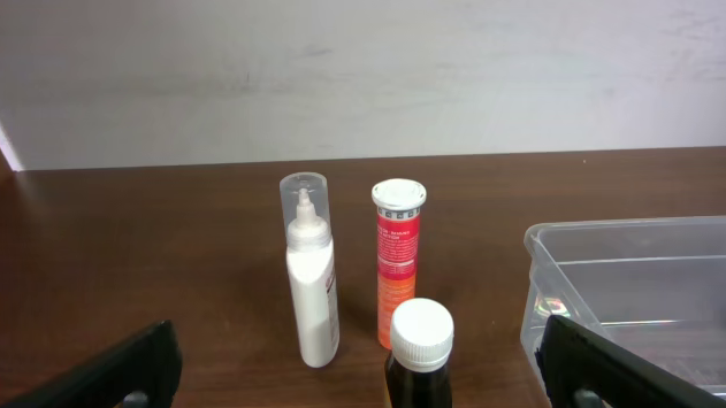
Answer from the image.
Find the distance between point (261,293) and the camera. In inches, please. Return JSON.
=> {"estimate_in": 14.0}
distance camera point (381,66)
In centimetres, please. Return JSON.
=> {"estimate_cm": 55.8}
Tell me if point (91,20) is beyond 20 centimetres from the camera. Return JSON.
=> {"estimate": true}
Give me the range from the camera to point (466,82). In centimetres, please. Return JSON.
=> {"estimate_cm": 57.2}
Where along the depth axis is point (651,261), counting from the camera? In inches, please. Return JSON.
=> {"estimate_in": 10.9}
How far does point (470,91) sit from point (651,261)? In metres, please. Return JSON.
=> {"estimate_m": 0.375}
